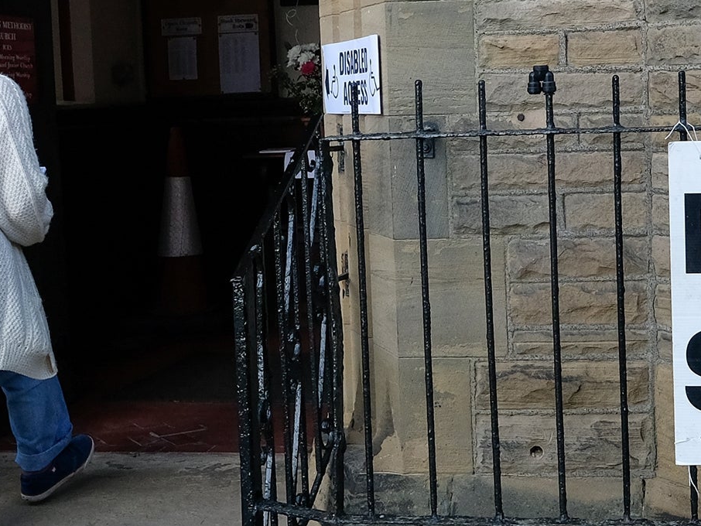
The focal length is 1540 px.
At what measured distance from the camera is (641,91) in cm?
406

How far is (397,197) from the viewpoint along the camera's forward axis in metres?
4.28

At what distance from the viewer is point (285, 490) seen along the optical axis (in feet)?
14.3

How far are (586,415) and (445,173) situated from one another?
76 cm

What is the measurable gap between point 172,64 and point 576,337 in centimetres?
617

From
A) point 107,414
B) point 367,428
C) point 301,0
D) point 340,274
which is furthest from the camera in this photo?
point 301,0

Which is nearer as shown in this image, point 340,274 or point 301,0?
point 340,274

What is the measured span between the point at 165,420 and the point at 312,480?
1.98 m

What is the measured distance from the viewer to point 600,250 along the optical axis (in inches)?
160

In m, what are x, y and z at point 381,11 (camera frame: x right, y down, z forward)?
(0.09, -0.68, 4.24)

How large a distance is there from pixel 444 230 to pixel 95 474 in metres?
1.93

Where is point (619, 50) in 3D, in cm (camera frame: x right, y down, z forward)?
(71, -56, 408)

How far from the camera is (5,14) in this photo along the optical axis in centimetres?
602

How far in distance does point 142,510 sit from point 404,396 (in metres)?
1.20

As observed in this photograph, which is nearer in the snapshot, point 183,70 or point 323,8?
point 323,8

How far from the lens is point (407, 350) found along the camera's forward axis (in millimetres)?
4245

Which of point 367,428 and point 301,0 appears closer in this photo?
point 367,428

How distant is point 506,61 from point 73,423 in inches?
118

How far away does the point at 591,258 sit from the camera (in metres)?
4.08

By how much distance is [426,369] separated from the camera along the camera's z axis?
3713mm

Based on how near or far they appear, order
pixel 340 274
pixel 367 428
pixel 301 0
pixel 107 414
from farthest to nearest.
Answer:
pixel 301 0, pixel 107 414, pixel 340 274, pixel 367 428

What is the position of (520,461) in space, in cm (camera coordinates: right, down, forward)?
(47, 54, 418)

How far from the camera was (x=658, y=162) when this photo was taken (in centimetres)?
402
